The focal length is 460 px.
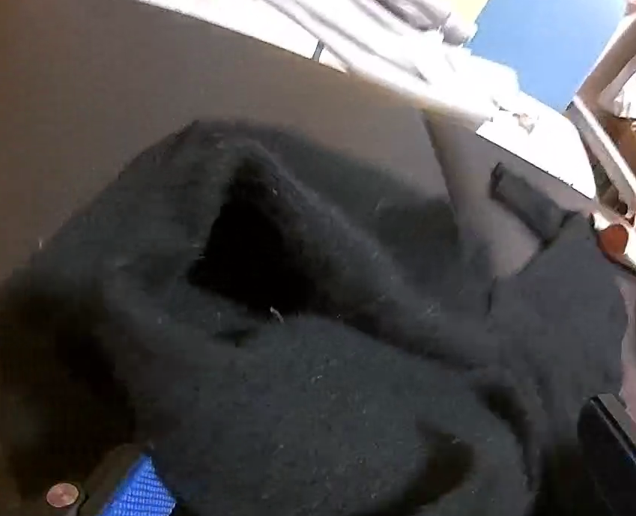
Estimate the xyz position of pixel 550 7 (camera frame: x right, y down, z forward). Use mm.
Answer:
(535, -610, 885)

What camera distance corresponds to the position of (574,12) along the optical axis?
2.924 ft

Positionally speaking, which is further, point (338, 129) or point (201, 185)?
point (338, 129)

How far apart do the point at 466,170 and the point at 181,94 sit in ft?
0.936

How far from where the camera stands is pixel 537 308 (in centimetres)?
33.0

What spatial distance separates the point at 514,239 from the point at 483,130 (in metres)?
0.473

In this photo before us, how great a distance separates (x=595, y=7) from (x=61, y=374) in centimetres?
126.4

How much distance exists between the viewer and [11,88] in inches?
9.84

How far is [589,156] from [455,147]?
75.8 cm

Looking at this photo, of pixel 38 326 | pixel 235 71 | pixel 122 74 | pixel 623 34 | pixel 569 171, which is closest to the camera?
pixel 38 326

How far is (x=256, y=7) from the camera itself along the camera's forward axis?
669 millimetres

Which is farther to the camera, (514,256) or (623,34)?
(623,34)

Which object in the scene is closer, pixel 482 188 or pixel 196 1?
pixel 482 188

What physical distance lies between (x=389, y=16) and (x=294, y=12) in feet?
0.693

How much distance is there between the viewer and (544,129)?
89.6 cm

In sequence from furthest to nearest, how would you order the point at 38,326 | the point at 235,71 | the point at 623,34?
the point at 623,34
the point at 235,71
the point at 38,326

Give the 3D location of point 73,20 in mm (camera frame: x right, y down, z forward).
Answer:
(-219, -200, 320)

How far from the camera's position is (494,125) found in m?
0.815

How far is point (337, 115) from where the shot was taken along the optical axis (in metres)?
0.396

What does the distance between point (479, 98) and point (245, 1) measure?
0.456 meters

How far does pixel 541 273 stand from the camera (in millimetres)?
368

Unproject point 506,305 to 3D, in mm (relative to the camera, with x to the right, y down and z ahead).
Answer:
(133, 34, 309)

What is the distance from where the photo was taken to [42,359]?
0.564 feet
